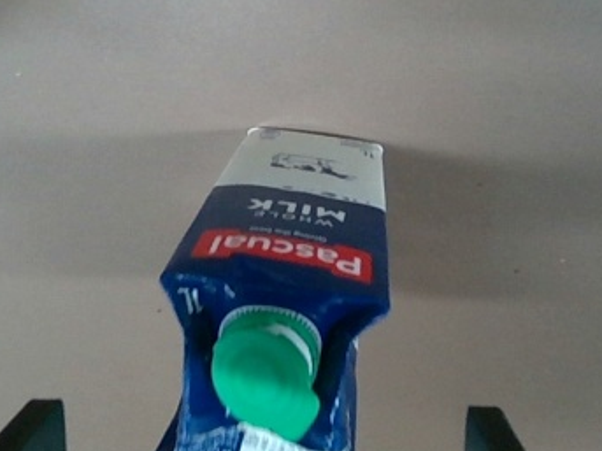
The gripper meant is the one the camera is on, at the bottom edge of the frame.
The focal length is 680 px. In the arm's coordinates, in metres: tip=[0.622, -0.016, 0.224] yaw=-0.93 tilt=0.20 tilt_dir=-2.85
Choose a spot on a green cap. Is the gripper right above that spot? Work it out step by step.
Green cap: pixel (265, 350)
Spot straight below the gripper: (275, 398)
Offset right in the picture ≈ -0.002 m
Offset up in the picture ≈ 0.014 m
Picture right, in the arm's axes = (cos(yaw), sin(yaw)) = (cos(-0.93), sin(-0.93)) = (0.598, -0.802)
Picture up, in the arm's axes = (-sin(yaw), cos(yaw)) = (0.802, 0.598)
Move = offset right × picture right + offset up × picture up = -0.002 × (0.598, -0.802) + 0.014 × (0.802, 0.598) = (0.010, 0.010) m
Target = tip + move = (0.622, -0.016) + (0.010, 0.010) = (0.632, -0.006) m
Length of the move = √(0.010² + 0.010²) = 0.014 m
Lined up (within 0.02 m)? 0.014 < 0.02, so yes
